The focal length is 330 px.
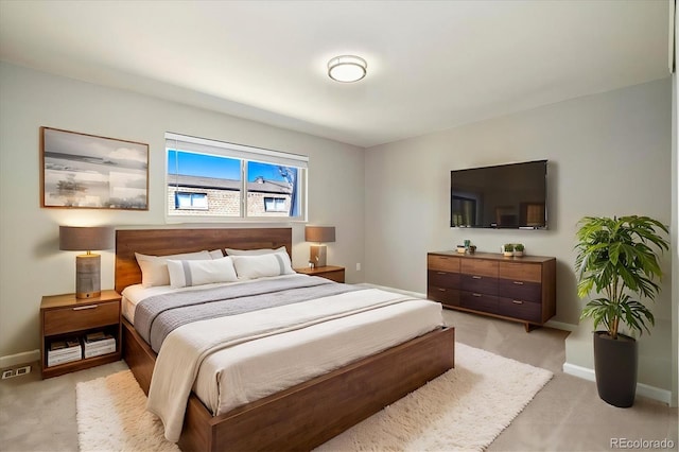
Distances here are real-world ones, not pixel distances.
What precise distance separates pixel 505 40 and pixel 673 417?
8.96 feet

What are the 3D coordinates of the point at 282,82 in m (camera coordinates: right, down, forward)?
(-0.55, -1.39, 3.22)

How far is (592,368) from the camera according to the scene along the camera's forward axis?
2.62 metres

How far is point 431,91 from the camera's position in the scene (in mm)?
3436

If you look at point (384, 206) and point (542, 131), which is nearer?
point (542, 131)

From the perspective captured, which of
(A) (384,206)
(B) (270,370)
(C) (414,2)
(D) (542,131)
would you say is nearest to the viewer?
(B) (270,370)

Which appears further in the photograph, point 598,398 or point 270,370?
point 598,398

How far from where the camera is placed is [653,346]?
269 centimetres

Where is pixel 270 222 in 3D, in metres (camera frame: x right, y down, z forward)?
(-0.96, -0.05, 4.63)

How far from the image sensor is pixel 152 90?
342cm

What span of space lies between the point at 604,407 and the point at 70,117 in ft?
16.0

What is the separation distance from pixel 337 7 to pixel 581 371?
3220mm

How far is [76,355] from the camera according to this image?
2.74m

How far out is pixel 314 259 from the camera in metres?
4.86

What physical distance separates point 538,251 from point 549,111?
1.64m

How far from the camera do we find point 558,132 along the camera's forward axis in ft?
12.5

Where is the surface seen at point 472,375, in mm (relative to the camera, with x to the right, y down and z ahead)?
(1052, 1177, 2633)

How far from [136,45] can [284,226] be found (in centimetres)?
272

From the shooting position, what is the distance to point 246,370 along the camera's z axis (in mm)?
1619

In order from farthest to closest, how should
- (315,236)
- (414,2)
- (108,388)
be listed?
(315,236) → (108,388) → (414,2)

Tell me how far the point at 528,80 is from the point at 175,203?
394cm

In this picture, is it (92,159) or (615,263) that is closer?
(615,263)

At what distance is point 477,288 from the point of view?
4.02 m
